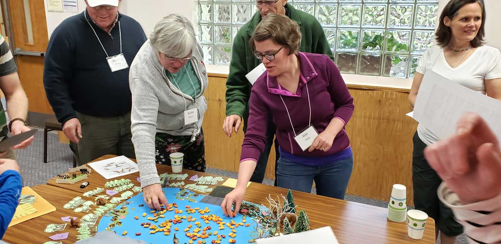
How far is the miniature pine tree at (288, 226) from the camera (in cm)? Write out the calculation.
Endpoints: (284, 218), (289, 234)
Actual size ≈ 5.7 cm
Apparent size = √((289 - 284)² + (234 - 218)²) = 17 px
Focal length ≈ 360 px
Depth = focal length · actual size / apparent size = 360 · 5.7 / 17 = 120.7 cm
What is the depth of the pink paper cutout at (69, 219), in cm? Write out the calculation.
Endpoints: (60, 217), (76, 218)
Actual size ≈ 6.6 cm
Apparent size = √((76 - 60)² + (218 - 217)²) = 16 px
Depth = focal length · actual size / apparent size = 360 · 6.6 / 16 = 148.5 cm
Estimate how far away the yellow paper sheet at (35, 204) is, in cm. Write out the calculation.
Endpoints: (8, 225), (55, 208)
Actual size ≈ 20.7 cm
Apparent size = √((55 - 8)² + (225 - 208)²) = 50 px
Depth = focal length · actual size / apparent size = 360 · 20.7 / 50 = 149.0 cm
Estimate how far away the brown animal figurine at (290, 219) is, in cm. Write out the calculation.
Endpoints: (280, 220), (296, 220)
Actual size ≈ 6.1 cm
Apparent size = 296 - 280 = 16 px
Depth = focal length · actual size / apparent size = 360 · 6.1 / 16 = 137.2 cm
